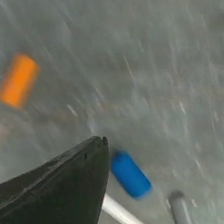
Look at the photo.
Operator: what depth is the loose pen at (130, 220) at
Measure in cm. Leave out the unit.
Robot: 27.7
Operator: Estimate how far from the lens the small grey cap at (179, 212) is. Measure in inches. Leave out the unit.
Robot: 11.5
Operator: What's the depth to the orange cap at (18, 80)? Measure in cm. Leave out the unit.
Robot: 27.1
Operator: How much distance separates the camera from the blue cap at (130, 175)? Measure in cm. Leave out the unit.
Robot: 27.4
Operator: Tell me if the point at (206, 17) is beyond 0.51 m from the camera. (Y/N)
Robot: N.
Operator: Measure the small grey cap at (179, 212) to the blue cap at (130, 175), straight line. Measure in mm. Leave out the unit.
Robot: 52
